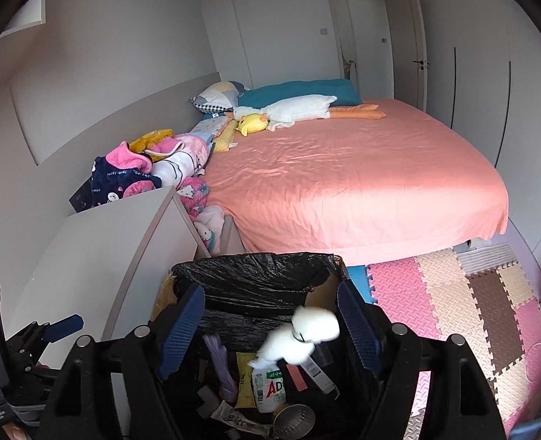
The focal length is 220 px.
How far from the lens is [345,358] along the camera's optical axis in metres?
0.33

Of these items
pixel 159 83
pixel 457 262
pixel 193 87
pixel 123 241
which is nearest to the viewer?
pixel 123 241

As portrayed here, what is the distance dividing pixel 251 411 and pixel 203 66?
267.0cm

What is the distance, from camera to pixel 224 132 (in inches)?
55.56

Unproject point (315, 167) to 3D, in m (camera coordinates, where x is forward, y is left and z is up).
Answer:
(0.957, -0.199, 0.236)

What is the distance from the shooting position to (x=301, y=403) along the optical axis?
0.31 meters

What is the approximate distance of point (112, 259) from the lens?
0.31 metres

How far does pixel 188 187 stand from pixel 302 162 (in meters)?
0.53

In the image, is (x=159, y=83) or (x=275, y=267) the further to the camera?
(x=159, y=83)

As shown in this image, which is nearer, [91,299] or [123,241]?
[91,299]

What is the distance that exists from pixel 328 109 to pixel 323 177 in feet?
2.87

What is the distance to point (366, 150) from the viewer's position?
994 millimetres

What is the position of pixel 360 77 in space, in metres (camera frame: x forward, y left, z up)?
(3.172, -1.622, 2.593)

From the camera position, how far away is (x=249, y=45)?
2164 millimetres

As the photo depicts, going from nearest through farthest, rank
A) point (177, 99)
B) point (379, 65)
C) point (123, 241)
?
point (123, 241) < point (177, 99) < point (379, 65)

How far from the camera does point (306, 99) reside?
140.8 cm

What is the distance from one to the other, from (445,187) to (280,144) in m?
0.88

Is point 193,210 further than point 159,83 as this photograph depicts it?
No

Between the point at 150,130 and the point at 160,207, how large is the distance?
951 mm

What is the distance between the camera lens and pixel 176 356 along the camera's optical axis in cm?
7.3

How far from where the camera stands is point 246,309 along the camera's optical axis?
45.1 centimetres

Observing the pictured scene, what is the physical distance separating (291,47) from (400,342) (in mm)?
3106

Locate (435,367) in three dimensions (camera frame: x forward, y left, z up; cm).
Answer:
(5.7, -6.9, -6.1)
